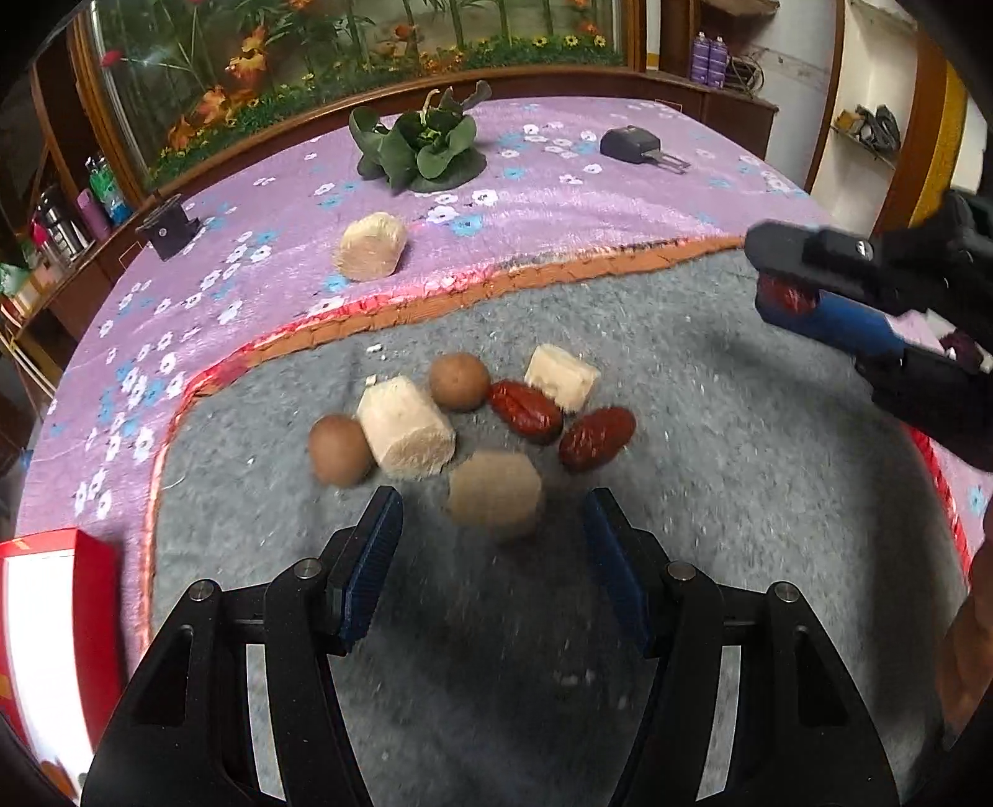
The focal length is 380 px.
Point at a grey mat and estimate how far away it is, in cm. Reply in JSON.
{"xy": [683, 373], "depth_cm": 15.2}
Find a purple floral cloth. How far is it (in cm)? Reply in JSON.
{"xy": [559, 187], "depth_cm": 26.2}
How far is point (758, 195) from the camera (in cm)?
25.5
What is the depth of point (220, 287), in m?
0.243
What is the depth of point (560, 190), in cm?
25.8
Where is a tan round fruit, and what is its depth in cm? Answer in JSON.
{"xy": [494, 494], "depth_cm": 11.2}
